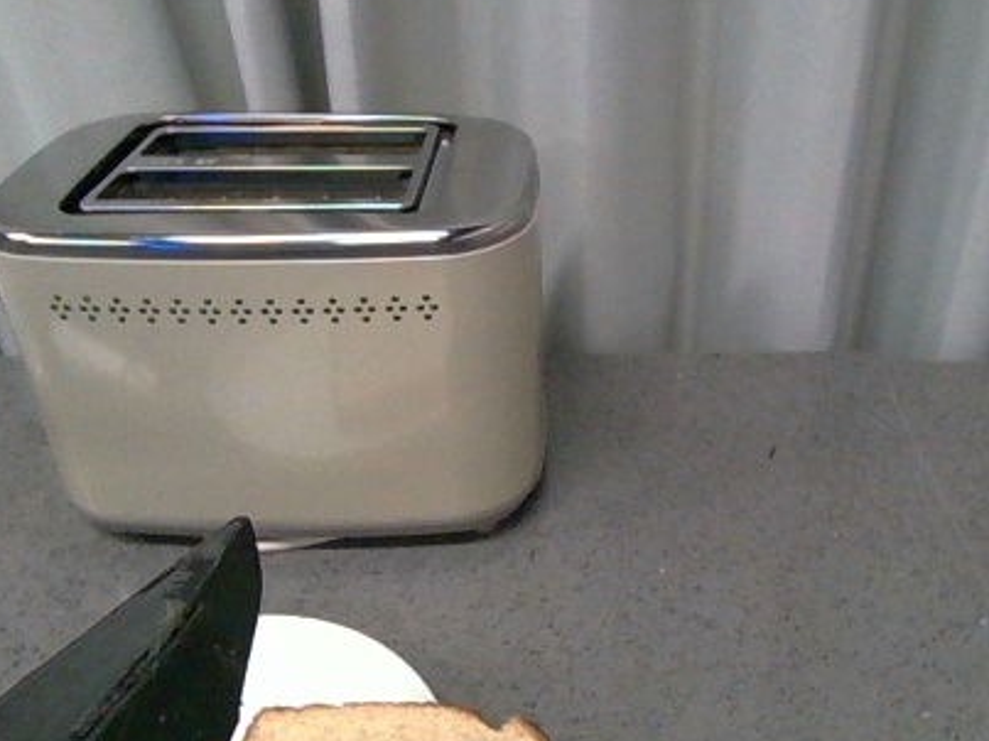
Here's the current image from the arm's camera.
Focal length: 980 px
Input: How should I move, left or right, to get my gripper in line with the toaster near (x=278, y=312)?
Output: I'm going with left.
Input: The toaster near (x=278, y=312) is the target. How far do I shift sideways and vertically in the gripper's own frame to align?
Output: The gripper should go 13.2 centimeters left and 13.9 centimeters down.
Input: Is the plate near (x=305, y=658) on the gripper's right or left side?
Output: Left, as far as I can tell.
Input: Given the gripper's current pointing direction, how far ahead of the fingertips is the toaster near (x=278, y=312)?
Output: About 29.6 centimeters, forward only.
